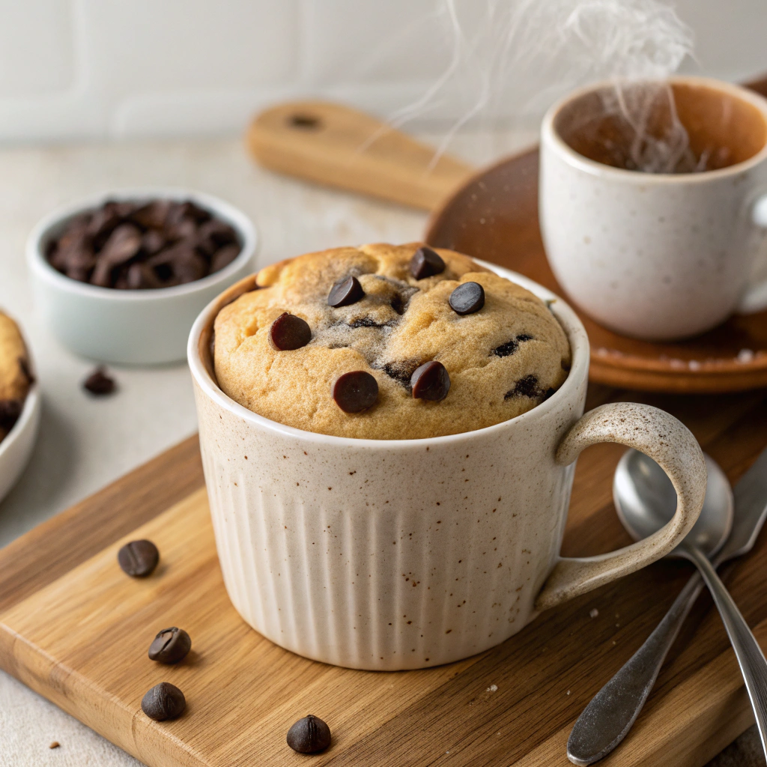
What is the Euclidean distance between the small white bowl at x=130, y=309 and the spoon bowl at x=661, y=503? (Unit: inches) A rough figure will do. Write numbers in words. Answer: Seven inches
The speckled mug at x=415, y=517 and the bowl of chocolate chips at x=135, y=269: which is further from the camera? Answer: The bowl of chocolate chips
The bowl of chocolate chips at x=135, y=269 is how far from the speckled mug at x=415, y=517? (Unit: inches) A rough figure will do. Write numbers in words. Answer: Seven inches
What's the depth of point x=467, y=305 in this frame? (Unit: inches) A rough figure will do. Write numbers in words. Answer: Thirteen inches
Can you see whether the spoon bowl at x=661, y=503 or the small white bowl at x=130, y=309 is farther from the camera? Answer: The small white bowl
Could you estimate how far point x=458, y=508 is from the camera? (Unit: inches) A rough figure will do. Write numbers in words. Answer: Twelve inches
Compute the norm of the vector from point x=313, y=616 to point x=667, y=646. (Unit: inches) A rough figure will do. Write numbers in words. Answer: Three inches
